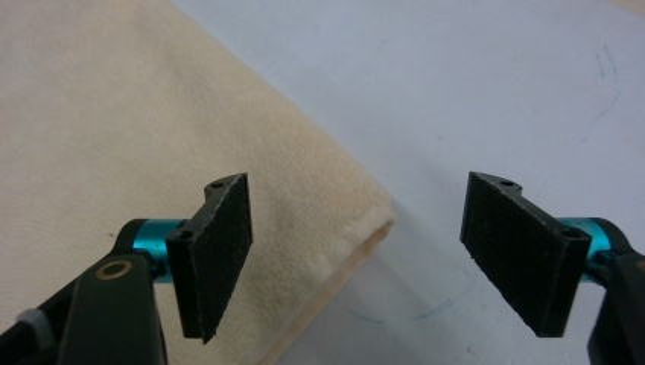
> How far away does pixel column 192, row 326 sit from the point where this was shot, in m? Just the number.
0.068
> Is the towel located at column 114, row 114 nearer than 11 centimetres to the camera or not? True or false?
False.
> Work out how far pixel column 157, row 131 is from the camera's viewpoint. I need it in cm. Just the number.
15.0
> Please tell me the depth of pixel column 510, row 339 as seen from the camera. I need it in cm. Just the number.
10.9
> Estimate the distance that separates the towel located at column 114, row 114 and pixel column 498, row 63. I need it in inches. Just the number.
7.3
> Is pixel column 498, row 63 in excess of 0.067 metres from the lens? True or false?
True.
